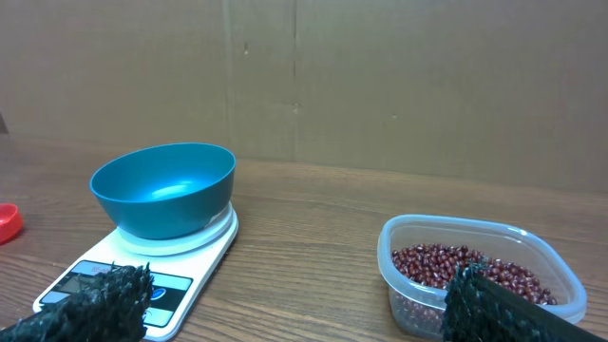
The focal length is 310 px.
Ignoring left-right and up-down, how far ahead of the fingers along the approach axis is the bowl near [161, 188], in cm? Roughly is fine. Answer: 32 cm
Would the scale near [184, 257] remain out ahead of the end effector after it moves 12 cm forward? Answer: Yep
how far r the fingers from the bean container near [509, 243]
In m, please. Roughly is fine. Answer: 0.30 m
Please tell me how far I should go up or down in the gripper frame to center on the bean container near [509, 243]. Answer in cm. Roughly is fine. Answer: Down: 13 cm
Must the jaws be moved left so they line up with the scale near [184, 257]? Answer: Yep
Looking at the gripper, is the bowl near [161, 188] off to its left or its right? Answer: Left
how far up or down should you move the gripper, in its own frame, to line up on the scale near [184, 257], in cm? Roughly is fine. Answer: Down: 16 cm
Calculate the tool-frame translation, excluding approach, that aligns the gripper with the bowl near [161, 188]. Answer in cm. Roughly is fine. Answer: Left: 20 cm, then down: 14 cm
